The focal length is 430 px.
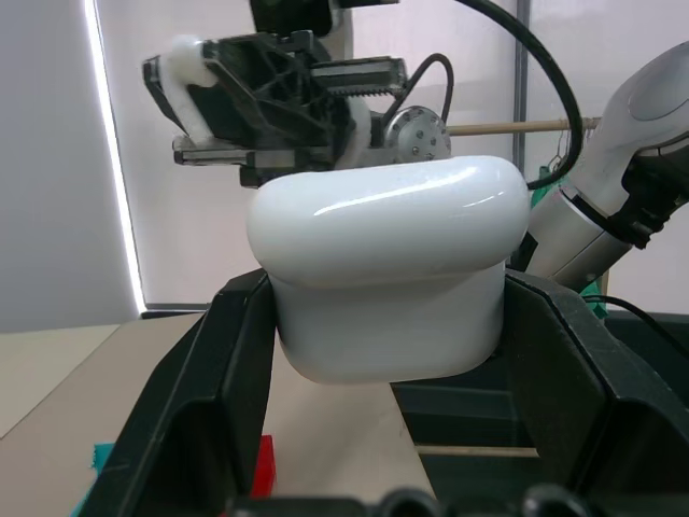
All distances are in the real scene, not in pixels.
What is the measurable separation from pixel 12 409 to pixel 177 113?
1.596ft

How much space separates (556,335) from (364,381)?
4.4 cm

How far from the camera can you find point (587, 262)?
0.966ft

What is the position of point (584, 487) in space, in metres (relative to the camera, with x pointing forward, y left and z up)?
(0.065, -0.037, -0.035)

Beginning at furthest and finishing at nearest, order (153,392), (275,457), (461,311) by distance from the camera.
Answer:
(275,457) > (461,311) > (153,392)

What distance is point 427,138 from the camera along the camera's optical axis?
0.266m

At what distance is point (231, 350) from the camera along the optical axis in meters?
0.067

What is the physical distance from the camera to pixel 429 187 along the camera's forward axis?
77 mm

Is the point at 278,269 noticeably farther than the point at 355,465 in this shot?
No

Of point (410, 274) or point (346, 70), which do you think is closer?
point (410, 274)

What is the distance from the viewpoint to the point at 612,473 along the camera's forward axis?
6.2cm

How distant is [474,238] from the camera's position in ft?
0.247

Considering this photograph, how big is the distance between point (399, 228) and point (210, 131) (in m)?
0.098

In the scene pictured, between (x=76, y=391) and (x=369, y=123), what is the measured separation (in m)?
0.470

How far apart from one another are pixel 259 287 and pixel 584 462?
0.064 metres

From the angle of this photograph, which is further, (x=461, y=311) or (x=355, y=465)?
(x=355, y=465)

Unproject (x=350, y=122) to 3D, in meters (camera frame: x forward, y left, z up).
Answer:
(0.193, -0.002, 0.063)

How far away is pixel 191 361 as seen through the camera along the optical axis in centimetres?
6.5

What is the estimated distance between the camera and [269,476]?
31.4 cm

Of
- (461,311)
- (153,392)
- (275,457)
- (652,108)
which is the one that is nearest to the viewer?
(153,392)

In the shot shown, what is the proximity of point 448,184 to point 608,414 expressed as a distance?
0.044m

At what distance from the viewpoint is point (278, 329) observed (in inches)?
3.79

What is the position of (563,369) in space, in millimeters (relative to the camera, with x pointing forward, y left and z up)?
(67, -35, -18)
